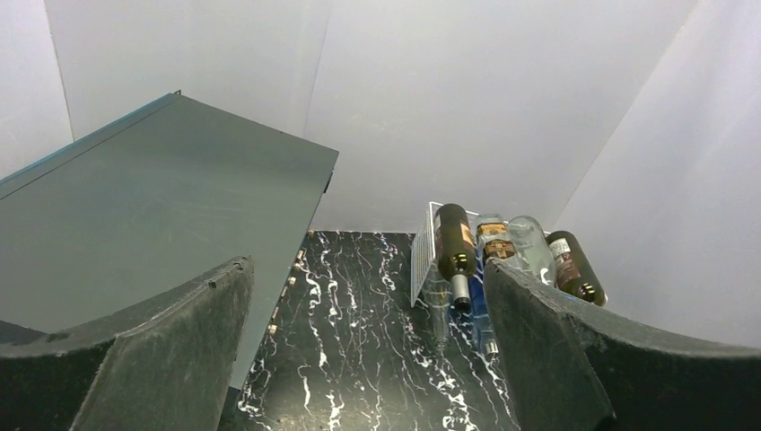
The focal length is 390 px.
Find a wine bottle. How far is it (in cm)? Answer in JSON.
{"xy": [524, 228], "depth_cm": 85.9}
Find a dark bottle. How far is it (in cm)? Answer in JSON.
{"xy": [577, 278], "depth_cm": 76.6}
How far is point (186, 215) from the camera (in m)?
0.413
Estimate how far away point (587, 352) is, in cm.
8.0
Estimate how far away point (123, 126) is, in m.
0.499
